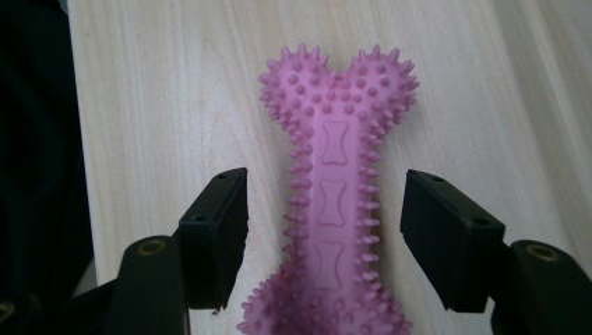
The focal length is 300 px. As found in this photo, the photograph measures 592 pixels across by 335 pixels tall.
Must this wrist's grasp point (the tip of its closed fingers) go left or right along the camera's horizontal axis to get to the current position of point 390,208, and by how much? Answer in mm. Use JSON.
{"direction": "right", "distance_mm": 31}

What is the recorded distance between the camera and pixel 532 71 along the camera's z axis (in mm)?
127

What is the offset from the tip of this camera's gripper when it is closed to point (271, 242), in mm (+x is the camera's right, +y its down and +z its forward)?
(-19, 26, 18)

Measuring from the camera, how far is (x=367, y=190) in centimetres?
10.5

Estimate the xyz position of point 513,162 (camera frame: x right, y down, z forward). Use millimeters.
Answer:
(89, -2, 124)

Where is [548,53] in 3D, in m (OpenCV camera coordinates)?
(0.106, -0.048, 0.127)

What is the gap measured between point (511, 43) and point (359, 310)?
0.13 metres

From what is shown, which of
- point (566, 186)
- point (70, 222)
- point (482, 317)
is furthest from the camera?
point (70, 222)

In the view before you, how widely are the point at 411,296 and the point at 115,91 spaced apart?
0.16 m

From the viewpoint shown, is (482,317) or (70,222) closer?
(482,317)

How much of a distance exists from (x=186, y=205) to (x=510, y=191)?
13.7cm

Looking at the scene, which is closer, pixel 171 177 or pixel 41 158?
pixel 171 177

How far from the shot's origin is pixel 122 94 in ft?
0.48

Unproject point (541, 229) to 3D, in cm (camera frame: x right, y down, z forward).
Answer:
(9.8, 2.5, 12.0)

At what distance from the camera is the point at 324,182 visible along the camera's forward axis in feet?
0.34

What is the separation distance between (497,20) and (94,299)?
0.17 metres

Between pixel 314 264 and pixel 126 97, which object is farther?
pixel 126 97

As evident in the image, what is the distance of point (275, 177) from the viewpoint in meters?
0.13

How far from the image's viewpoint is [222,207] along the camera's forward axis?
75mm

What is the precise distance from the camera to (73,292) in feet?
0.67

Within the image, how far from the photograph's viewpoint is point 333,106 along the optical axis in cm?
10.9

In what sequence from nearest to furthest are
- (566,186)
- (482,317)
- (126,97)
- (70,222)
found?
1. (482,317)
2. (566,186)
3. (126,97)
4. (70,222)

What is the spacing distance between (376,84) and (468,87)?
1.99 inches

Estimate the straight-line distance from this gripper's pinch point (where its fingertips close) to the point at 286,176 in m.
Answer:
0.02

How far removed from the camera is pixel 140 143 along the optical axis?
0.466ft

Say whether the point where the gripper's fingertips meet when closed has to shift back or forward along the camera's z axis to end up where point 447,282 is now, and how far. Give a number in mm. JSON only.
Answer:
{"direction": "back", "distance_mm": 39}

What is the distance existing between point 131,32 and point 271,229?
0.12m
